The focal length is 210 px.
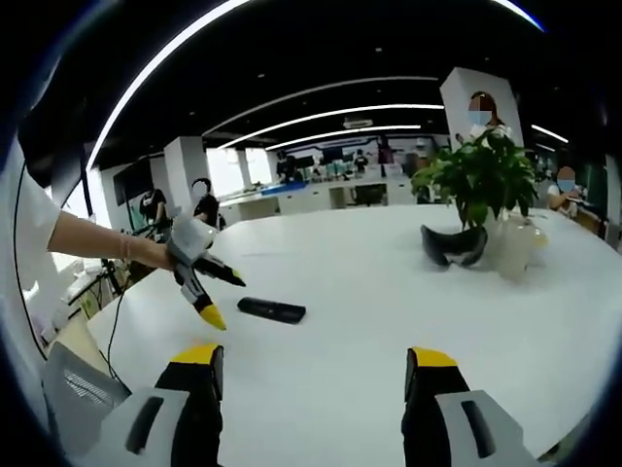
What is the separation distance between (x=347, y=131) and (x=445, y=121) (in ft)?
9.40

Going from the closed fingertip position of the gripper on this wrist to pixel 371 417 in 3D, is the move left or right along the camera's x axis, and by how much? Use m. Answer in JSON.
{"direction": "right", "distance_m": 0.054}

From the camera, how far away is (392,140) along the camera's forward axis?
15.844 feet

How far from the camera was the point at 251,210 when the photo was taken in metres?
3.10

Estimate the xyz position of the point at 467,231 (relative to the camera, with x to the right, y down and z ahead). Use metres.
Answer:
(0.377, -0.046, 0.393)

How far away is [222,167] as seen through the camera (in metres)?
4.44

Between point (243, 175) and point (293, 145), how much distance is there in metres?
1.58

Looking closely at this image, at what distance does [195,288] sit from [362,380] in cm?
28.7

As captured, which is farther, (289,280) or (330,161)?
(330,161)

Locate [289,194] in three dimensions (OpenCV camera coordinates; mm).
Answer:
(-322, -773, 2753)

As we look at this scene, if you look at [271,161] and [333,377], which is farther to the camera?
[271,161]

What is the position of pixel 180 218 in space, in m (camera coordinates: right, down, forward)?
(-0.215, -0.052, 0.281)

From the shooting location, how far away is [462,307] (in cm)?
28.0

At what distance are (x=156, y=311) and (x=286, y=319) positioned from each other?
1.255 feet

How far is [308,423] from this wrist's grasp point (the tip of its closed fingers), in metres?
0.14

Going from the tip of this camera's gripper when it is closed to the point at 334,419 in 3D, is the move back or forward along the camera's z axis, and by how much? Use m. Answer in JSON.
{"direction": "forward", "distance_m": 0.042}

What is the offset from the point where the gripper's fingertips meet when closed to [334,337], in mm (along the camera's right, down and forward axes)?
(23, 79, 170)

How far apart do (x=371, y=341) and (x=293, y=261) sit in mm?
364

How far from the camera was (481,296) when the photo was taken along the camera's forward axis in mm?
285

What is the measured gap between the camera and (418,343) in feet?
0.80

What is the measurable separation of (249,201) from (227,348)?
302.3 cm

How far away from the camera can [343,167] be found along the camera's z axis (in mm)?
4896

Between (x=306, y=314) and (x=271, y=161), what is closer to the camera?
(x=306, y=314)

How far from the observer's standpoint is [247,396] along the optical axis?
0.21m

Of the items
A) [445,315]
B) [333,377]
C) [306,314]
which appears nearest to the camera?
[333,377]

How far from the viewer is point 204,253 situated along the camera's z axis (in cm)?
36.5

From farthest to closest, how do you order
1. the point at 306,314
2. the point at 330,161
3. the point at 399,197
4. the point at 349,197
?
the point at 330,161 > the point at 349,197 > the point at 399,197 > the point at 306,314
